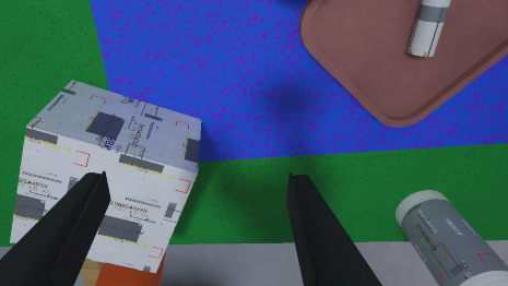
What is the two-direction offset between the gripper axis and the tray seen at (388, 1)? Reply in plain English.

The lateral and vertical move bringing the gripper in line with the tray seen at (388, 1) is 14.8 cm to the right and 2.3 cm up.

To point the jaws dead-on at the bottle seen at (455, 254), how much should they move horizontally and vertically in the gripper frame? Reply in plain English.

Pointing the fingers straight at the bottle seen at (455, 254) calls for a shift of 22.6 cm to the right and 19.7 cm down.

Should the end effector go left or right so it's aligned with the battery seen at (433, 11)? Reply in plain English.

In this image, the battery seen at (433, 11) sits on the gripper's right.

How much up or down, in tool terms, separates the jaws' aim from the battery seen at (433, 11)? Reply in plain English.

Relative to where the jaws point in the wrist view, the battery seen at (433, 11) is 1.8 cm up.

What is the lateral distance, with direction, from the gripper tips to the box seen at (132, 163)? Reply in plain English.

The lateral shift required before the jaws line up with the box seen at (132, 163) is 6.2 cm to the left.

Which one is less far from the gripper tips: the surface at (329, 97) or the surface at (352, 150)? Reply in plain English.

Weighing the surface at (329, 97) against the surface at (352, 150), the one closer to the hand is the surface at (329, 97).

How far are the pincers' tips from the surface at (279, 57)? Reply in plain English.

The gap between the jaw tips and the surface at (279, 57) is about 21.7 cm.

